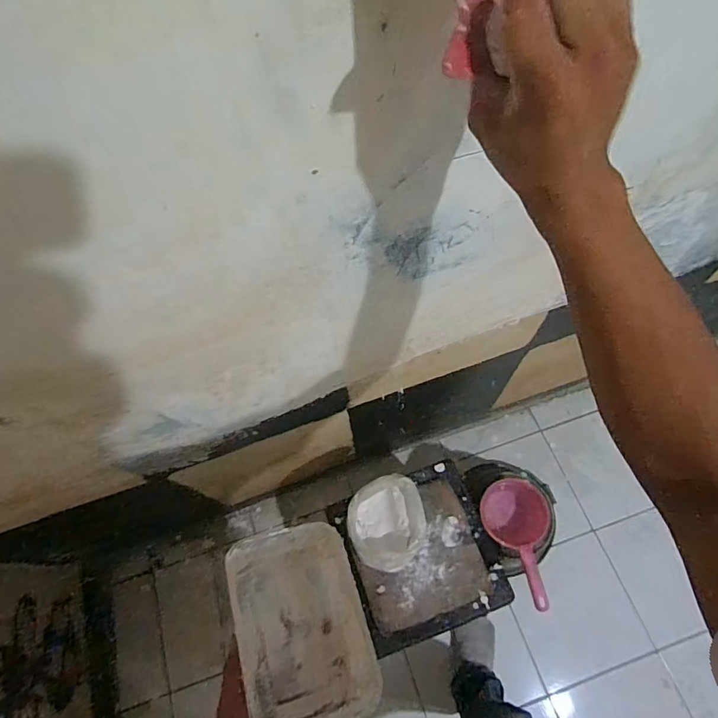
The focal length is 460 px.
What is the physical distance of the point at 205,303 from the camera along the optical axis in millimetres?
468

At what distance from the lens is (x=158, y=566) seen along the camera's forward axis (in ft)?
4.06

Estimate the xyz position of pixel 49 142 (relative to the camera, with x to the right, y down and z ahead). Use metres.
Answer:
(-0.193, -0.135, 0.289)

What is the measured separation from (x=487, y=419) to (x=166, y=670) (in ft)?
3.51

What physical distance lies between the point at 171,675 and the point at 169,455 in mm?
755

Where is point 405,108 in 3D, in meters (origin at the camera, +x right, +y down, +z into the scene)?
(0.035, -0.190, 0.351)

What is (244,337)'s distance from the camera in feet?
1.82

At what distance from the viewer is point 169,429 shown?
0.69 metres

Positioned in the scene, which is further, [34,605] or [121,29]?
[34,605]

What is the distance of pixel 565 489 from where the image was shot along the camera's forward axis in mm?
1304

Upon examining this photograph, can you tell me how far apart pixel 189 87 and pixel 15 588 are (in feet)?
3.51

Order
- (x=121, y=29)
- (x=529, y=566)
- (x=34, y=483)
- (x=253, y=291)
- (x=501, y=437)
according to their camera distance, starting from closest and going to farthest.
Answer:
(x=121, y=29) < (x=253, y=291) < (x=34, y=483) < (x=529, y=566) < (x=501, y=437)

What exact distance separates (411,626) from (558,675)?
558 millimetres

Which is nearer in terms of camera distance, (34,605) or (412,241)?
(412,241)

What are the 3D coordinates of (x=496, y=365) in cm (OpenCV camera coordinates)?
(39.9, 1.8, 134.4)

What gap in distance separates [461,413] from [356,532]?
1.963 feet

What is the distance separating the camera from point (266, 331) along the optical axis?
1.827 feet

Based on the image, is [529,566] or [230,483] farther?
[230,483]

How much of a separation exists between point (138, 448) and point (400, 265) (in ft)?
1.58

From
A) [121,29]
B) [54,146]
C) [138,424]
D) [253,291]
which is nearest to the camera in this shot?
[121,29]

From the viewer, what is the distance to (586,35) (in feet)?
0.73

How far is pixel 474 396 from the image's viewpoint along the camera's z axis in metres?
1.36

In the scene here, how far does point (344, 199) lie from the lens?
0.41m
